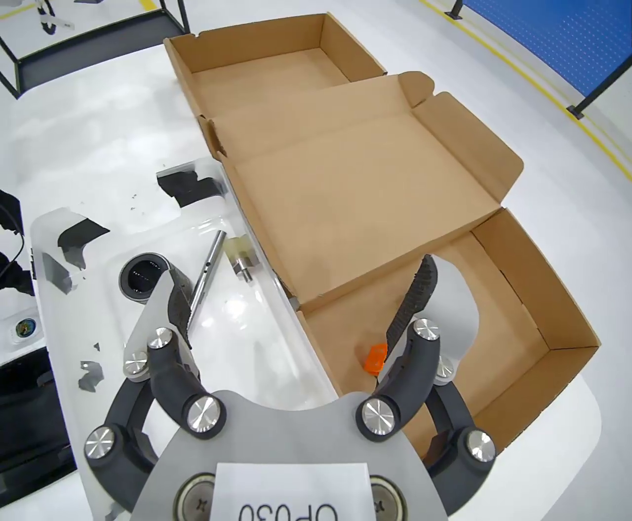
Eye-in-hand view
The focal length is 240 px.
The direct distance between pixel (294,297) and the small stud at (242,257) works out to 0.10 meters.
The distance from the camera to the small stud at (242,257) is 0.30 meters.
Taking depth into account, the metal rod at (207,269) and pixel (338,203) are 0.18 meters apart.
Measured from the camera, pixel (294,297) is 0.24 meters away.
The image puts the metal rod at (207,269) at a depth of 0.30 meters.
